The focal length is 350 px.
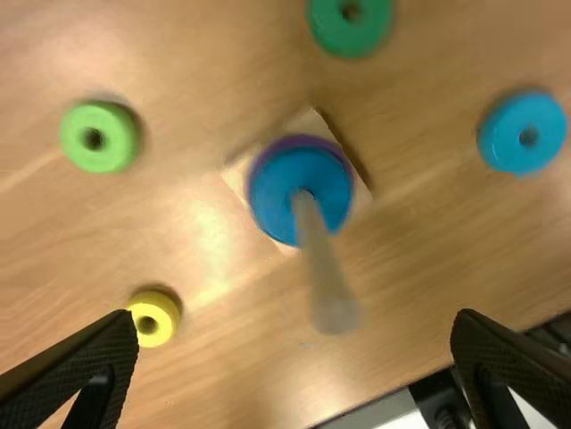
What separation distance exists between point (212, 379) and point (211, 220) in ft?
0.531

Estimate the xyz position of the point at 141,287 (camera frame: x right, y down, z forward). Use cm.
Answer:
(-12.8, 6.5, 30.3)

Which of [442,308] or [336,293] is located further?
[442,308]

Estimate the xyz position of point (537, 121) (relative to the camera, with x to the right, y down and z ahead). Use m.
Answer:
(0.183, -0.068, 0.254)

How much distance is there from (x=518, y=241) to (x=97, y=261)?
36.6 cm

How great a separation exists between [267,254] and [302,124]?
113 mm

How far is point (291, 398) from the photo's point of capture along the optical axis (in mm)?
346

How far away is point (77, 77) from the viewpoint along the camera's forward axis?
25.1 centimetres

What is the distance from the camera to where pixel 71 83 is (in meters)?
0.252

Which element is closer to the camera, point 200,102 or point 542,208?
point 200,102

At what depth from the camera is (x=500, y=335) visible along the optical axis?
0.070m

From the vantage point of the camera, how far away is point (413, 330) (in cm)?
32.8

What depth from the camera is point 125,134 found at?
246 mm

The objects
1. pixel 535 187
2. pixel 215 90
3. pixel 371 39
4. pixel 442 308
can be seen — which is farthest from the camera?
pixel 442 308

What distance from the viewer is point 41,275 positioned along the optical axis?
29.6 cm

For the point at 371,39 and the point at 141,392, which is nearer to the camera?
the point at 371,39

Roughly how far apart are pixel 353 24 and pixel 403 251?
0.603ft

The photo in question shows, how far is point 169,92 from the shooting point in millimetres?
257

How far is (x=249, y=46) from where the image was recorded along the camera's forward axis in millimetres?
250

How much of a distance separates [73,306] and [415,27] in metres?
0.360

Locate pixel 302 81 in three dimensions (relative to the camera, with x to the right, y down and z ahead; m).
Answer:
(0.011, -0.097, 0.259)

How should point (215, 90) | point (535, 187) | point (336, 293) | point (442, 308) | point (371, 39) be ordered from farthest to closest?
point (442, 308) → point (535, 187) → point (215, 90) → point (371, 39) → point (336, 293)

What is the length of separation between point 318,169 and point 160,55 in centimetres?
14.5
